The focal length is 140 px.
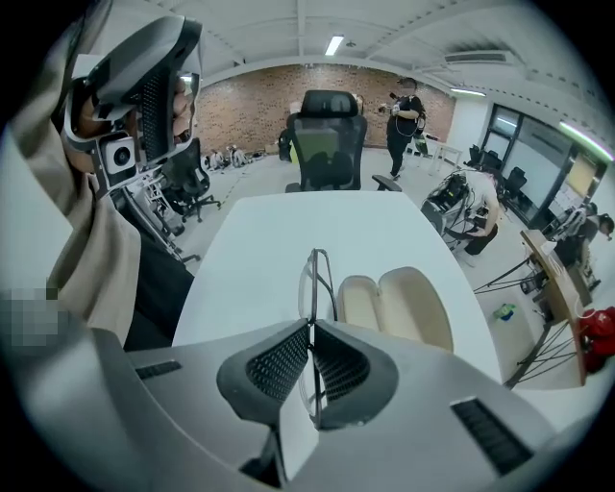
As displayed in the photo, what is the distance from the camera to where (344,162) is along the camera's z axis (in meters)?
0.932

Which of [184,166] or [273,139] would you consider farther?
[273,139]

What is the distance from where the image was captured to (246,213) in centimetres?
41.3

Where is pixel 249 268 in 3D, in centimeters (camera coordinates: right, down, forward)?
(-12.6, 3.9, 28.8)

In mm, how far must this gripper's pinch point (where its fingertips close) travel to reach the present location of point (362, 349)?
56

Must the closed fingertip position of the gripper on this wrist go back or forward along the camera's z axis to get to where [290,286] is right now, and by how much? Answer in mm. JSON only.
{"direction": "forward", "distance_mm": 153}

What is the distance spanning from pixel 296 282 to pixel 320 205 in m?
0.254

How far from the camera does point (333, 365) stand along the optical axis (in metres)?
0.077

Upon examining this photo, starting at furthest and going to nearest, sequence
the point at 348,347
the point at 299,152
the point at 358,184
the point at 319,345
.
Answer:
the point at 358,184, the point at 299,152, the point at 319,345, the point at 348,347

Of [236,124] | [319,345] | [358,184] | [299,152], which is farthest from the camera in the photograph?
[236,124]

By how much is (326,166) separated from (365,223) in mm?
769

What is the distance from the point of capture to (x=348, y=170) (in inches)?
38.32

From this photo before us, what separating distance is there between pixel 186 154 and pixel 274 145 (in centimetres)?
285.7

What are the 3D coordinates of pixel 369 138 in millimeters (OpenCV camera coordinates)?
(1837, -3454, 3700)

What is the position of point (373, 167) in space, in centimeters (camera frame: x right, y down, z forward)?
(135.1, -176.6, 274.2)

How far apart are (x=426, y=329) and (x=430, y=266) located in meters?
0.153

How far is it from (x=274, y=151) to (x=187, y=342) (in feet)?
14.854

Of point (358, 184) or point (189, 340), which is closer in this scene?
point (189, 340)

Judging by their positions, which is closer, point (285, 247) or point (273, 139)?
point (285, 247)

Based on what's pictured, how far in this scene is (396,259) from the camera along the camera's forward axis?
285 millimetres

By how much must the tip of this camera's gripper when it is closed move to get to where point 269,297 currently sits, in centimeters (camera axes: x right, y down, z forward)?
(-6.5, 3.1, 14.1)

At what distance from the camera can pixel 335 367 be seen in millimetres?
75

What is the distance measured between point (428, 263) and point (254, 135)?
508.6 centimetres

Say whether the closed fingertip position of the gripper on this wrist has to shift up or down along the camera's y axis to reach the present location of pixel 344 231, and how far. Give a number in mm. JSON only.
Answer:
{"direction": "up", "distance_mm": 98}

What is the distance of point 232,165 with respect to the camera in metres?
3.326

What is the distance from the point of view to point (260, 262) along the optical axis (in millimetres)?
296

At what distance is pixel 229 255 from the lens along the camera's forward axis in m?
0.313
